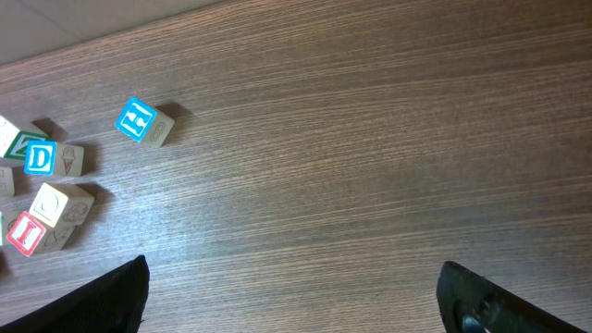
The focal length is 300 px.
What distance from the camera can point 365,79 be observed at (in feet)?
0.850

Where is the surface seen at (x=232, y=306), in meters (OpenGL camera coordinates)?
(-0.052, -0.121, -0.256)

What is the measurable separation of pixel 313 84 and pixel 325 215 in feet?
0.377

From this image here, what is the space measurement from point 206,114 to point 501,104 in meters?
0.252

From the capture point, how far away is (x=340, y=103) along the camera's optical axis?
26.0cm

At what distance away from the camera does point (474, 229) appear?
0.773 feet

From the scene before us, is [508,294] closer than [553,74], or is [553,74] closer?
[508,294]

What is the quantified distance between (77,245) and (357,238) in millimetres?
260

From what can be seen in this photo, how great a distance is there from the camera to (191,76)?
0.282 meters

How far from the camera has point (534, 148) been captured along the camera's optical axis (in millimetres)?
236

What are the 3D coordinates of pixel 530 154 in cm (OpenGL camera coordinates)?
(18.8, 0.8, -23.5)

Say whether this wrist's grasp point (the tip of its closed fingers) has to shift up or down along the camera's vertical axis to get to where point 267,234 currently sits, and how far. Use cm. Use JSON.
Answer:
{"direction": "down", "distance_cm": 2.4}

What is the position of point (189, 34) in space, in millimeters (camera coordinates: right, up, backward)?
(-100, 126, -286)

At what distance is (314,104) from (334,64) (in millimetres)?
39

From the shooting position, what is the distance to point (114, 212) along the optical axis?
27.9 cm

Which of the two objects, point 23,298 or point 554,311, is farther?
point 23,298

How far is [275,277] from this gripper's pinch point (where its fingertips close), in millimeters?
170

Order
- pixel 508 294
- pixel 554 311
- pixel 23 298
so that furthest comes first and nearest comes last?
pixel 23 298, pixel 554 311, pixel 508 294

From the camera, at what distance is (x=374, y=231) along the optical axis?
24.6 cm

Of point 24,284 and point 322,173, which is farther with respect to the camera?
point 24,284

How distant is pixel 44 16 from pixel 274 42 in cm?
20.9

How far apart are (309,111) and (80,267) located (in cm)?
25.7

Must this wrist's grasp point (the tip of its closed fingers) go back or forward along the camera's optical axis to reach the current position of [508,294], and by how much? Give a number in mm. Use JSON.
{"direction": "back", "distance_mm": 25}

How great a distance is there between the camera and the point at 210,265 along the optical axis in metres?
0.262

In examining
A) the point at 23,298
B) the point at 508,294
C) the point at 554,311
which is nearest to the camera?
the point at 508,294

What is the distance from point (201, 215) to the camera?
0.267 metres

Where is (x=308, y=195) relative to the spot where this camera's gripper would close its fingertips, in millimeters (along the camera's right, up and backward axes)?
(13, 9, -161)
